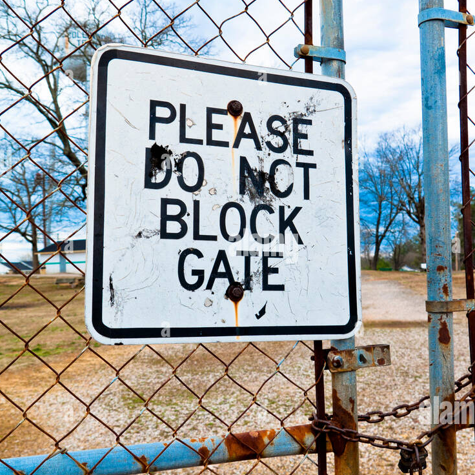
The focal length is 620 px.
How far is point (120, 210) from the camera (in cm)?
87.2
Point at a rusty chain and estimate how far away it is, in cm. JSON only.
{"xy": [403, 445], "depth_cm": 99.7}
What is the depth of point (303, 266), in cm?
95.8
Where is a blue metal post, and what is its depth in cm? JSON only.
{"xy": [440, 260], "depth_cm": 104.7}
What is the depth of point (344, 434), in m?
0.978
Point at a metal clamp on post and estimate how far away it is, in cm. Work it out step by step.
Position in the image: (357, 358)
Edge pixels: (326, 363), (390, 353)
Apparent size = sqrt((390 - 326)**2 + (363 - 353)**2) = 65 px
Actual size ~ 10.2 cm
Depth = focal length * actual size / apparent size = 620 * 10.2 / 65 = 97.3 cm
